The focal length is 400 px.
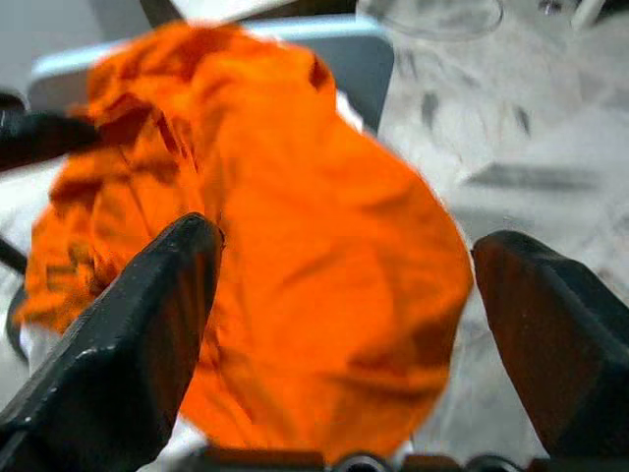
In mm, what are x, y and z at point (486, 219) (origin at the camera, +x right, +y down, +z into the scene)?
(438, -45, 1011)

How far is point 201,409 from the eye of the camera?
25.4cm

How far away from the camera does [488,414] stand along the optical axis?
797 mm

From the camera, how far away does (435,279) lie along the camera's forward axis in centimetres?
26.7

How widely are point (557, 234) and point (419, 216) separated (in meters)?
0.886

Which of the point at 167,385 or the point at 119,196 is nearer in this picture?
the point at 167,385

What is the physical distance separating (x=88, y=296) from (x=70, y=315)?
0.73 inches

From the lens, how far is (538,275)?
0.075m

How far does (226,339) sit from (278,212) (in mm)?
90

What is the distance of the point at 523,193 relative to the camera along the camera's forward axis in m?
1.049

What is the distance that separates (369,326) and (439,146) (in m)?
1.025

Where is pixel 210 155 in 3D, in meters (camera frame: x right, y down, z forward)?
(-0.083, -0.064, 0.310)

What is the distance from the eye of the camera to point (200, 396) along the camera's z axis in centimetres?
26.0

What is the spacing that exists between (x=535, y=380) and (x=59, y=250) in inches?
13.70

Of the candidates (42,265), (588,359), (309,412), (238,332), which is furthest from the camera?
(42,265)

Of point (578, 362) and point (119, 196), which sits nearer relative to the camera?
point (578, 362)

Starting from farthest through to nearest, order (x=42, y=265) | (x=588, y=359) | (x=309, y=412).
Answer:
(x=42, y=265), (x=309, y=412), (x=588, y=359)

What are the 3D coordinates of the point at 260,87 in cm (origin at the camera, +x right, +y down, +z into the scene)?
(-4.1, -11.2, 29.2)

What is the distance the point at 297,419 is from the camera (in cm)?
21.3

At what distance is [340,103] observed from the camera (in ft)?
1.130

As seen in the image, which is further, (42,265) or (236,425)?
(42,265)

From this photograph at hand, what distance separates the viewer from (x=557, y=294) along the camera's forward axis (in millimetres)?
69

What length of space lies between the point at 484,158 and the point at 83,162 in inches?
41.31
